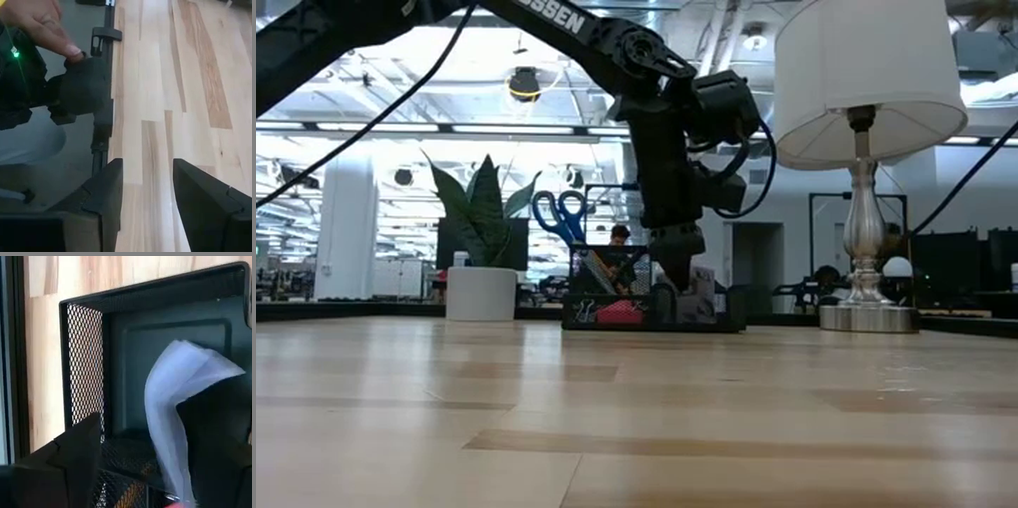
Is the organizer at 175,298 further left than the gripper is?
=> No
Please estimate how far the organizer at 175,298 lies ahead of the gripper tips along its pointing axis. A rough figure will do.
=> 4 centimeters
From the gripper's perspective, how far above or below its aim is the organizer at 175,298? A rough figure will do.
=> 6 centimeters up
